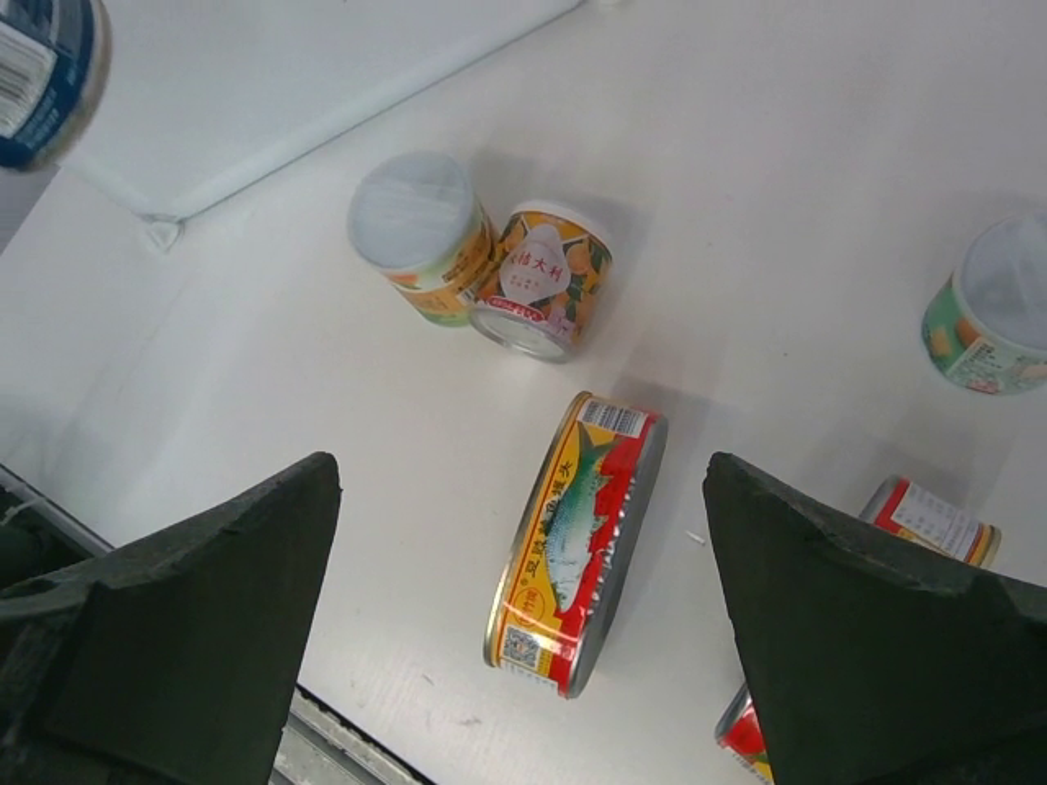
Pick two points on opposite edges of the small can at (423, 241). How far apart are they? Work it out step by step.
Physical span: about 6.7 cm
Endpoints: (388, 278), (474, 190)
Span in pixels = sqrt((474 - 388)^2 + (278 - 190)^2) = 123 px
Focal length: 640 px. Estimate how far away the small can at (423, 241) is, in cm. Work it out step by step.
Depth = focal length * physical span / span in pixels = 640 * 6.7 / 123 = 34.9 cm
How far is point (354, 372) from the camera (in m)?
0.43
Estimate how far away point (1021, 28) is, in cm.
37.7
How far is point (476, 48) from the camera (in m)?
0.47
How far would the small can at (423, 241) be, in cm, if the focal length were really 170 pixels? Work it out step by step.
Depth = focal length * physical span / span in pixels = 170 * 6.7 / 123 = 9.3 cm
